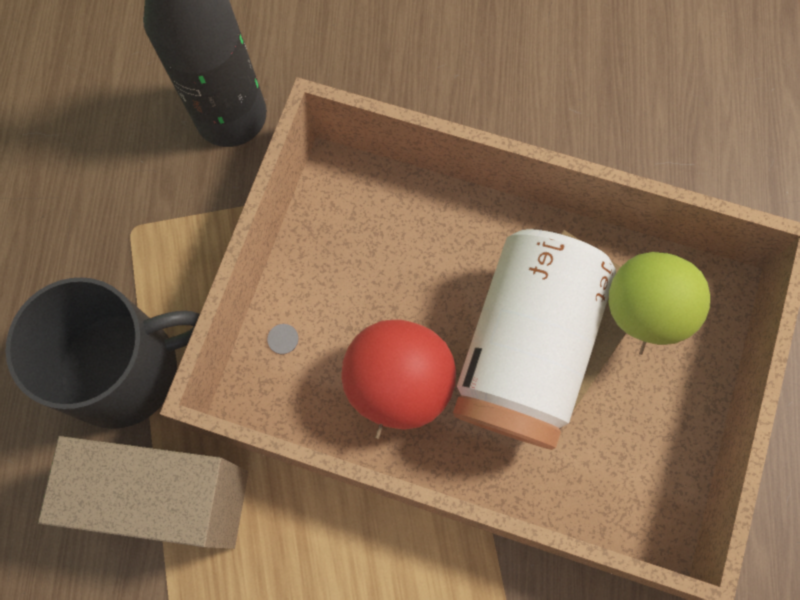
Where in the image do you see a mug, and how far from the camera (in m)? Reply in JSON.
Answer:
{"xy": [93, 351], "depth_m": 0.678}

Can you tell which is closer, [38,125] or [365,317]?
[365,317]

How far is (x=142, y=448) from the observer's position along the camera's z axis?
56.8cm

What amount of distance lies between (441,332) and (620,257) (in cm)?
14.9

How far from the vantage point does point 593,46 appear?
0.745 m

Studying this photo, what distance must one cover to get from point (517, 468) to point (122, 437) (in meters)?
0.291

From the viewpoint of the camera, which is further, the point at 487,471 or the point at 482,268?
the point at 482,268

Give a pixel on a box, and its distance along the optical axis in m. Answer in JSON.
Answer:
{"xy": [144, 493], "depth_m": 0.560}

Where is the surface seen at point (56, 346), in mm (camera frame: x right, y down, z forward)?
(-252, 34, 660)

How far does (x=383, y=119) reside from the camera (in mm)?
655

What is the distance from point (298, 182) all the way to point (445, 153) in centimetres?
12.2

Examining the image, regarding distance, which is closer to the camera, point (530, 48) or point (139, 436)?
point (139, 436)

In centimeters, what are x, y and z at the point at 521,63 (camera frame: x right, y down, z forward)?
(10.0, -19.5, 74.2)

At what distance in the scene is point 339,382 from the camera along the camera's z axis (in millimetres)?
668

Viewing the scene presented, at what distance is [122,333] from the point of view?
2.236 ft

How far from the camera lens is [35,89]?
748mm

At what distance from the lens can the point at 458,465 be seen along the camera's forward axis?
25.53 inches

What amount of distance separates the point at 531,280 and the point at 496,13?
28.4 centimetres

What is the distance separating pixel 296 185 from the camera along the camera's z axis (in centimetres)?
71.1
